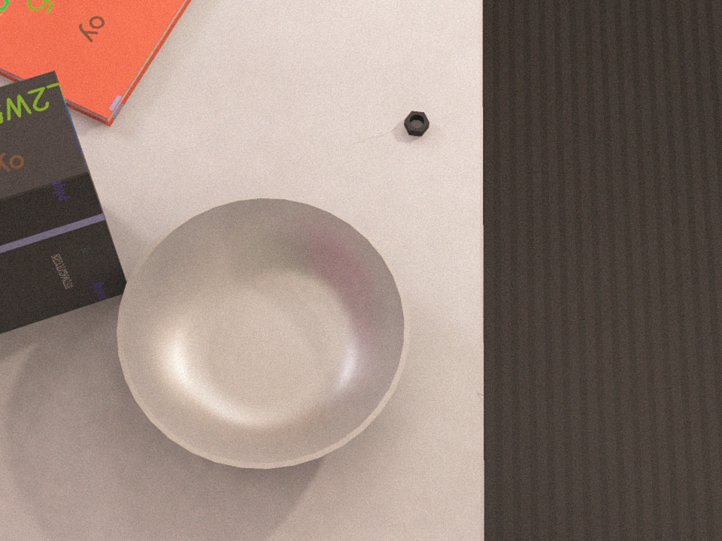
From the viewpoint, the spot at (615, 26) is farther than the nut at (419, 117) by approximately 30.8 in.
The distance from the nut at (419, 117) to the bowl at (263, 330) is 6.3 in.
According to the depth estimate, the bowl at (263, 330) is 31.9 in from the camera.
